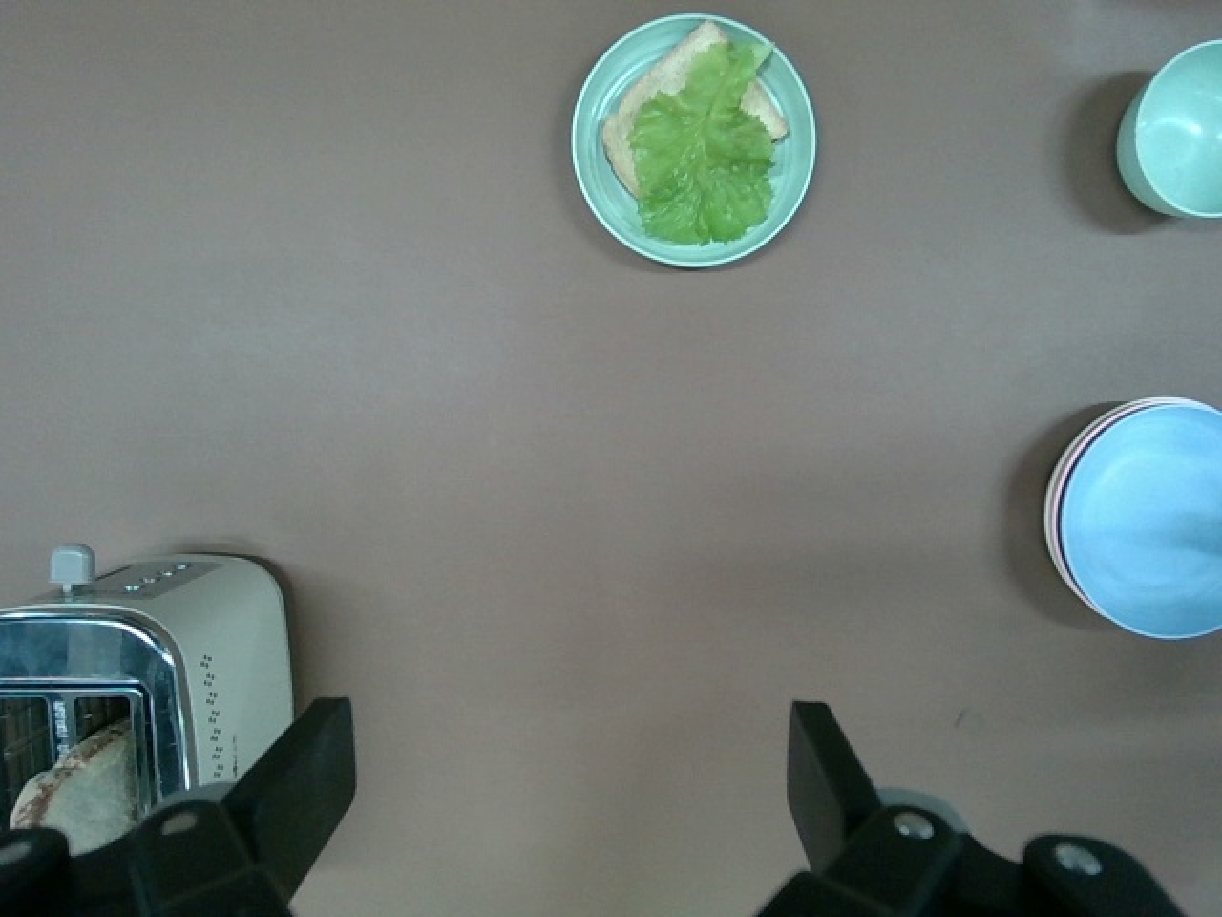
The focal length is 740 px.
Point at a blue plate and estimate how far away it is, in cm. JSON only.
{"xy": [1142, 491], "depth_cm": 64.5}
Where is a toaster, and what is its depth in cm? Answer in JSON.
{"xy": [172, 644], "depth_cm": 47.5}
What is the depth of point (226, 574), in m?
0.579
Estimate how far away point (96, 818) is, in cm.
46.5
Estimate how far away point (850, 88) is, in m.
0.619
